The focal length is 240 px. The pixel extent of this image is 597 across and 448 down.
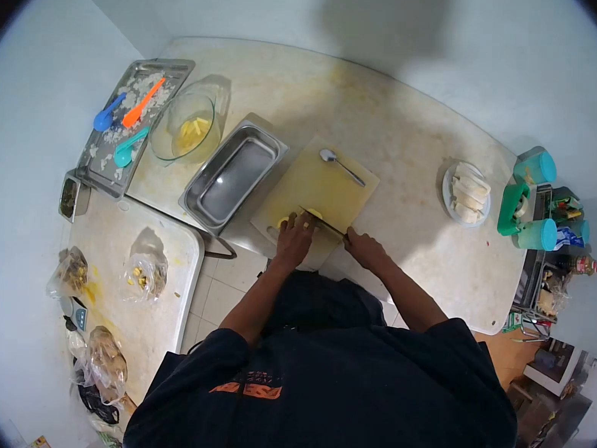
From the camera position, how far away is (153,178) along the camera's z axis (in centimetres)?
70.3

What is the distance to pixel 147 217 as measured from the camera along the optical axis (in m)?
0.693

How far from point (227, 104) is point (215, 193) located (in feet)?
1.049

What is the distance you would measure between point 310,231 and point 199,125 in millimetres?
504

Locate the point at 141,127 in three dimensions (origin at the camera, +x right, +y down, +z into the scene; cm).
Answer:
(-63.3, -39.7, 73.2)

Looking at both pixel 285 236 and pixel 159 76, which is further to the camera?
pixel 159 76

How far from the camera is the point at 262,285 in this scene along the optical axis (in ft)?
1.530

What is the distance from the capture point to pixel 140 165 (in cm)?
70.0

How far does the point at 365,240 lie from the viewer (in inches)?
23.43

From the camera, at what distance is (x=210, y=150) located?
0.714 meters

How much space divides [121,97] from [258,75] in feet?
2.094

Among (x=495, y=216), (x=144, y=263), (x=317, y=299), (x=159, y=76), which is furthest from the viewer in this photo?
(x=159, y=76)

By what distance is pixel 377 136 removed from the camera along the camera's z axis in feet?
2.279

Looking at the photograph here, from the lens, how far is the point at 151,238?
2.271 ft

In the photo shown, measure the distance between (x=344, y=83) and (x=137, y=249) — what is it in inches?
37.24

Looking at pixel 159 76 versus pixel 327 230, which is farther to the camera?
pixel 159 76

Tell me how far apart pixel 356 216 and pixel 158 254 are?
646 mm

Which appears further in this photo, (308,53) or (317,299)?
(308,53)

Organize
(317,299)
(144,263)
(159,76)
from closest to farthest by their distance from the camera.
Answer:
(317,299) < (144,263) < (159,76)

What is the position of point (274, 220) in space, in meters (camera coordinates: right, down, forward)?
(-0.068, -0.010, 0.681)

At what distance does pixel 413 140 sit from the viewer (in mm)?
683

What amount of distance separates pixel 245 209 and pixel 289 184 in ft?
0.489

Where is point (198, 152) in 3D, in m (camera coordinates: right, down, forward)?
(-0.331, -0.241, 0.708)
